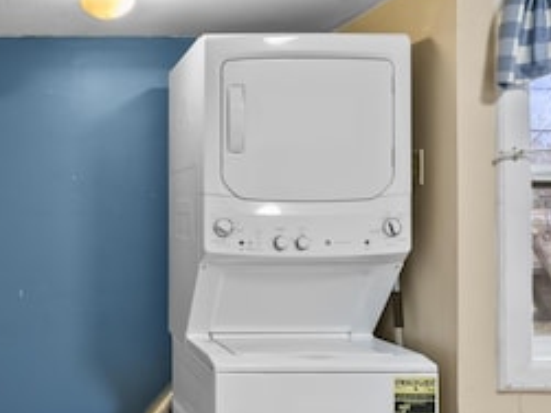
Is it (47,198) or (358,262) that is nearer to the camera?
(358,262)

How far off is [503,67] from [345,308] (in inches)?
32.5

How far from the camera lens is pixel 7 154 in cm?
302

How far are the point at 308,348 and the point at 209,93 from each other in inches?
32.6

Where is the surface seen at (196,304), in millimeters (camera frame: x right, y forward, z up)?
(-256, 2481, -316)

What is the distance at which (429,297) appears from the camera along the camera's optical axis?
98.3 inches

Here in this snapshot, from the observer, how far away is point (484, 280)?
2.34m

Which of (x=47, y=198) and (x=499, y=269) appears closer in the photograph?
(x=499, y=269)

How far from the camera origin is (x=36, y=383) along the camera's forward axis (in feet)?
9.80

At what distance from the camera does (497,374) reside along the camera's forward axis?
2.31 meters

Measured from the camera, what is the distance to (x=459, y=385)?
2.29 metres

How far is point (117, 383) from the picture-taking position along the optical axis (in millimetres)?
3062

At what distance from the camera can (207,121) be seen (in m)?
2.34

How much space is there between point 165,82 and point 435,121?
1.18 meters

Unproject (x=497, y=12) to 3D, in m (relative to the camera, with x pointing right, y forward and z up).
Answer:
(0.59, 2.42, 0.53)

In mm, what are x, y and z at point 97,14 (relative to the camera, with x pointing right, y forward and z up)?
(-550, 2389, 591)

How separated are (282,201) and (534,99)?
0.80m

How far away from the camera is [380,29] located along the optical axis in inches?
111

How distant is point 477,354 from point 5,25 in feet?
6.59

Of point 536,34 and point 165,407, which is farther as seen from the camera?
point 165,407

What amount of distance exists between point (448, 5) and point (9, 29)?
1578mm
